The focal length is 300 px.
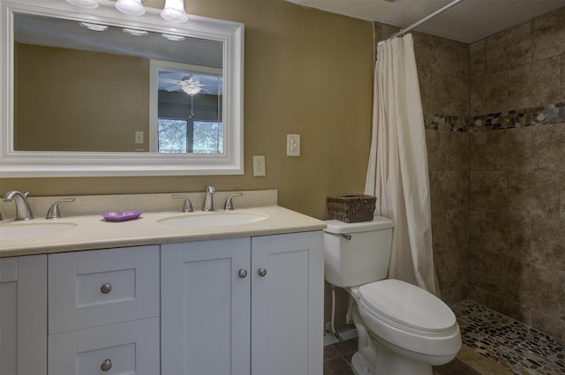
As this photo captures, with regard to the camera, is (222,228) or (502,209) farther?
(502,209)

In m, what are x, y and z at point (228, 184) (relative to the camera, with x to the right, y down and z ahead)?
(-0.30, -0.01, 1.62)

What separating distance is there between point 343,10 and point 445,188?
57.1 inches

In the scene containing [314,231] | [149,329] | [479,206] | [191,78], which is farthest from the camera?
[479,206]

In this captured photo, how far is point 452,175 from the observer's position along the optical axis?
7.41 feet

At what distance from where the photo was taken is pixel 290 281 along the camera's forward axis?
1.20 metres

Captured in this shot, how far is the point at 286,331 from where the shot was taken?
1.21 meters

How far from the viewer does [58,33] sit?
53.3 inches

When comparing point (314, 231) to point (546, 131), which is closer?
point (314, 231)

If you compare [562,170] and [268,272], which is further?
[562,170]

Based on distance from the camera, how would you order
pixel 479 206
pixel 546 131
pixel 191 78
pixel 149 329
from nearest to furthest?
pixel 149 329, pixel 191 78, pixel 546 131, pixel 479 206

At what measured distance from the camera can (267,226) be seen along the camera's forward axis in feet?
3.87

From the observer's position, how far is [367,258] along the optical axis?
64.5 inches

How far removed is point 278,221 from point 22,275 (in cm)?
86

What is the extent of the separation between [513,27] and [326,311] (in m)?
2.31

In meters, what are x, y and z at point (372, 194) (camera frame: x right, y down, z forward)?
(0.58, 0.05, 1.92)

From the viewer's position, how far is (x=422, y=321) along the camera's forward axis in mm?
1222

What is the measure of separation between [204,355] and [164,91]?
48.5 inches

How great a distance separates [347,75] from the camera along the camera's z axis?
74.2 inches

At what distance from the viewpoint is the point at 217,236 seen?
1.07 m

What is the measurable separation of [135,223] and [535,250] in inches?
94.6

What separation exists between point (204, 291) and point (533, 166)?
220 cm

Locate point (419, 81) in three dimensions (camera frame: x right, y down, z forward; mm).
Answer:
(984, -759, 2119)
